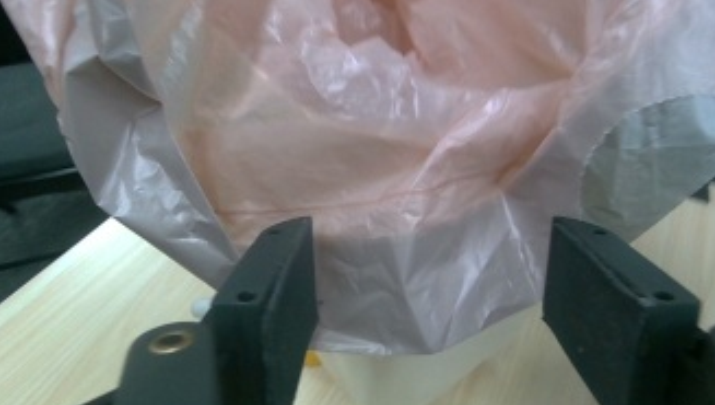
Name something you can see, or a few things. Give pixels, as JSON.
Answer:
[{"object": "bag", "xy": [392, 147]}]

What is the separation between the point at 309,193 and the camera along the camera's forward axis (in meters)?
0.133

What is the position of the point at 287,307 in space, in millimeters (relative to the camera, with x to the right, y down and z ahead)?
(-12, 18, 81)

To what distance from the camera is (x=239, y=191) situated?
13.1cm

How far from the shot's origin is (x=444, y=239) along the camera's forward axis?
0.137 metres

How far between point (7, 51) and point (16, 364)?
22.34 inches

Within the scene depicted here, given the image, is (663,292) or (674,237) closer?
(663,292)

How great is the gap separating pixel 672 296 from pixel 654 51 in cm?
5.4

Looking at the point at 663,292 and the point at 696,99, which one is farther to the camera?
the point at 696,99

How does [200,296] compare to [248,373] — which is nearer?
[248,373]

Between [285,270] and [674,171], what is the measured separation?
0.092 m

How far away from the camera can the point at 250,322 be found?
71mm

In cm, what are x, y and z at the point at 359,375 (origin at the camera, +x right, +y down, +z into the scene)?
(0.1, 8.9, 23.9)

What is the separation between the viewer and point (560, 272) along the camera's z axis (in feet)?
0.303

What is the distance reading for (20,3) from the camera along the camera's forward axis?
0.336ft

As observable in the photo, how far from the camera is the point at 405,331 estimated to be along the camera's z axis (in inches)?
5.33

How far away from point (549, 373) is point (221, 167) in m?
0.338

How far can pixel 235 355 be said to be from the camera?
0.235ft
